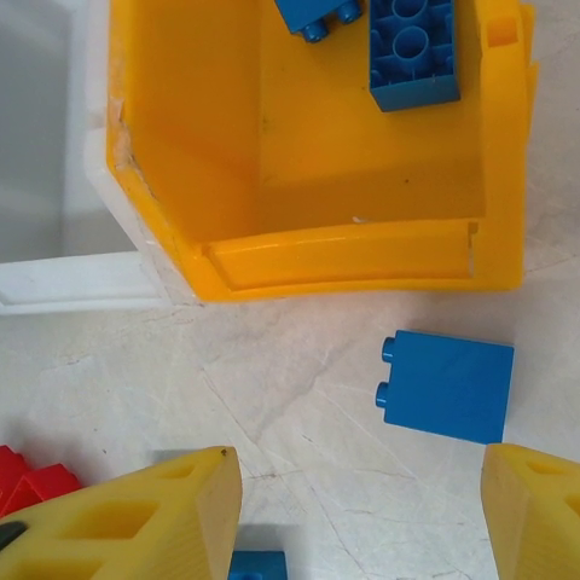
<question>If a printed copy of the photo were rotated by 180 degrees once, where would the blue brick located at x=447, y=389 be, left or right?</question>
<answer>Left</answer>
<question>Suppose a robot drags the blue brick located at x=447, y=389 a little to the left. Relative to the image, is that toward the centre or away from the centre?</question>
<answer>Toward the centre</answer>
